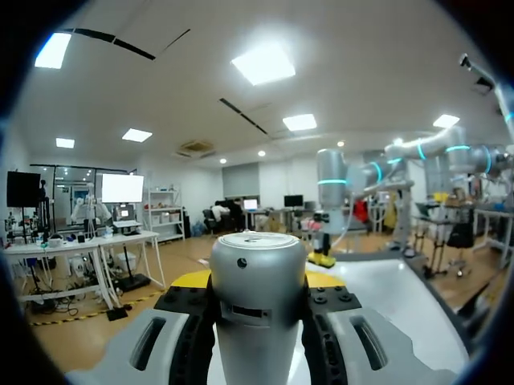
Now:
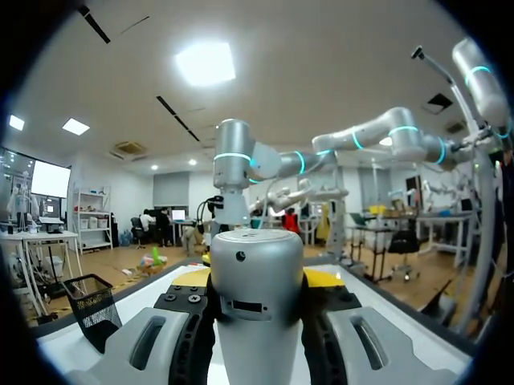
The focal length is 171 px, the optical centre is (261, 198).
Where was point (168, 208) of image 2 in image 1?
[240, 199]
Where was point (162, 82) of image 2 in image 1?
[223, 86]
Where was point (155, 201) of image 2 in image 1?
[226, 192]
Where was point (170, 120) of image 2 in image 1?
[236, 118]
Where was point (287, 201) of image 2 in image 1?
[361, 195]
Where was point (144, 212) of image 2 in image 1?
[216, 203]
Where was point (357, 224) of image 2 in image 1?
[421, 214]
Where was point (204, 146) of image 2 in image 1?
[272, 138]
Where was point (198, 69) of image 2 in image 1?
[258, 70]
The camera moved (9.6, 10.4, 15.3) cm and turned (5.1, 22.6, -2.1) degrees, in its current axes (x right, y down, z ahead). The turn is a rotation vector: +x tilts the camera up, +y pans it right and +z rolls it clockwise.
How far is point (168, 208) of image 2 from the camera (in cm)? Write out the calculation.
In image 1: (240, 199)
Lens distortion: too large to triangulate
Estimated depth ≈ 473.3 cm
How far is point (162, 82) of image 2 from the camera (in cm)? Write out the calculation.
In image 1: (223, 86)
Lens distortion: too large to triangulate
Estimated depth ≈ 156.4 cm
